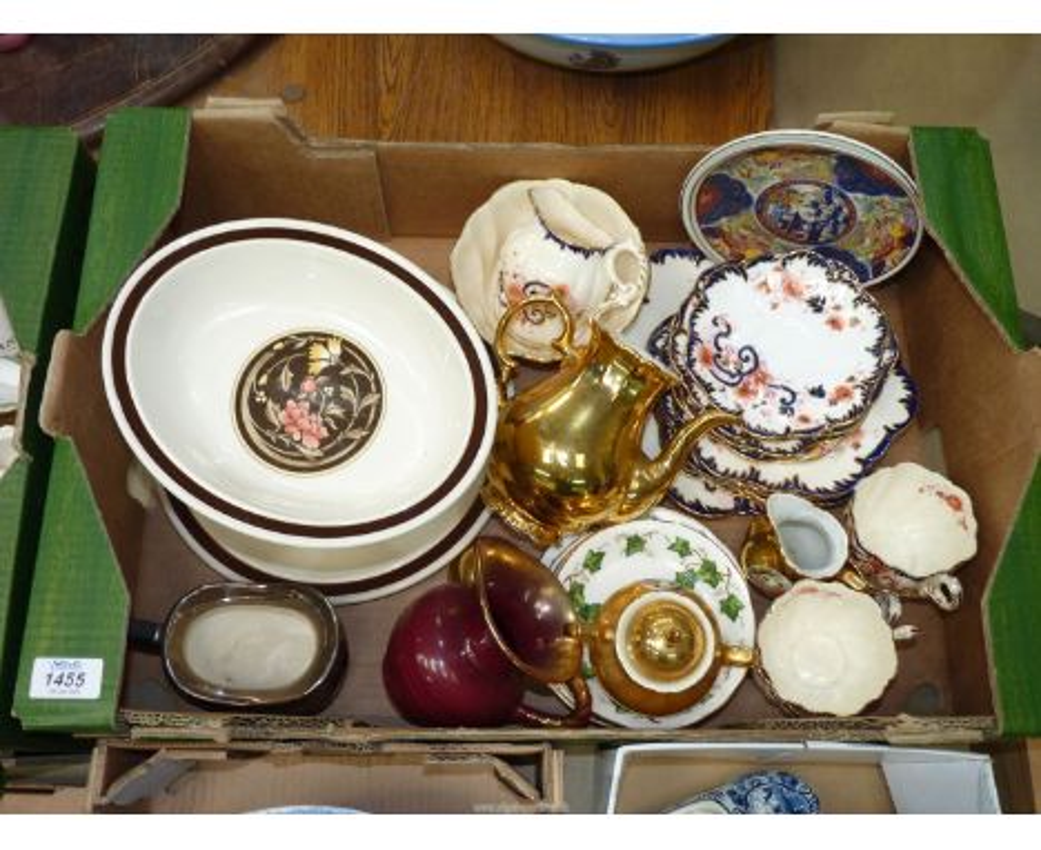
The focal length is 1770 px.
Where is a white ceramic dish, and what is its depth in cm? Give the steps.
Pixel: (299, 383)
Edges: (112, 317), (490, 446)
Span in the image = √((490 − 112)² + (446 − 317)²) = 399 px
True span ≈ 24.5 cm
Distance from the camera = focal length × true span / span in the image = 1770 × 24.5 / 399 = 108.7 cm
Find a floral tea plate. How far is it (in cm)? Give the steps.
Pixel: (817, 470)
Edges: (690, 470), (913, 417)
Span in the image = √((913 − 690)² + (470 − 417)²) = 229 px
True span ≈ 14.6 cm
Distance from the camera = focal length × true span / span in the image = 1770 × 14.6 / 229 = 112.8 cm
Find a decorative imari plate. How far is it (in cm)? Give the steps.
Pixel: (804, 201)
Edges: (683, 188), (921, 216)
Span in the image = √((921 − 683)² + (216 − 188)²) = 240 px
True span ≈ 15.8 cm
Distance from the camera = focal length × true span / span in the image = 1770 × 15.8 / 240 = 116.5 cm
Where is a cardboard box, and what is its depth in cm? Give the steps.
Pixel: (328, 777)
Edges: (92, 777), (559, 782)
Span in the image = √((559 − 92)² + (782 − 777)²) = 467 px
True span ≈ 28.1 cm
Distance from the camera = focal length × true span / span in the image = 1770 × 28.1 / 467 = 106.5 cm
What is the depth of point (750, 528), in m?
1.137
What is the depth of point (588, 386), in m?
1.041
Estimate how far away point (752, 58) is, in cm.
132.5
